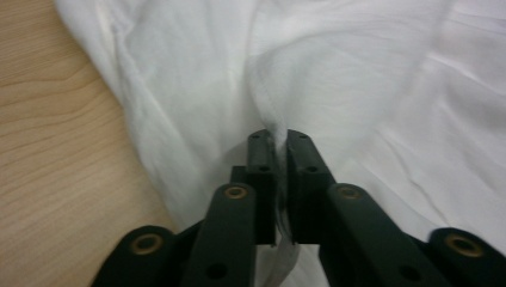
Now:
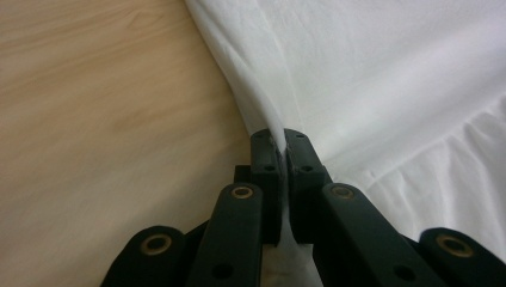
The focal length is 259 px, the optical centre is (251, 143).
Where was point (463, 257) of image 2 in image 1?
on the gripper
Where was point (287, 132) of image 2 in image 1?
moved
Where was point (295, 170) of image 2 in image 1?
on the gripper
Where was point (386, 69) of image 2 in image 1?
out of view
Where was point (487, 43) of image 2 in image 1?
out of view
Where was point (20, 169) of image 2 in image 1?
out of view
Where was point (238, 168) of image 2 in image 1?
on the gripper
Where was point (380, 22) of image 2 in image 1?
out of view
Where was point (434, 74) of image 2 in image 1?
out of view
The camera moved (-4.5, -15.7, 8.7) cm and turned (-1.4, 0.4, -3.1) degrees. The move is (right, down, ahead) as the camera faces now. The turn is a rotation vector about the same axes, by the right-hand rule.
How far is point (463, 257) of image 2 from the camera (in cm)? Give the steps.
In image 1: it moves with the camera, so can't triangulate
Depth by eye ≈ 5.3 cm
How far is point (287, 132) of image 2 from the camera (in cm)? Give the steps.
In image 1: it moved, so can't triangulate
Depth by eye ≈ 11.1 cm
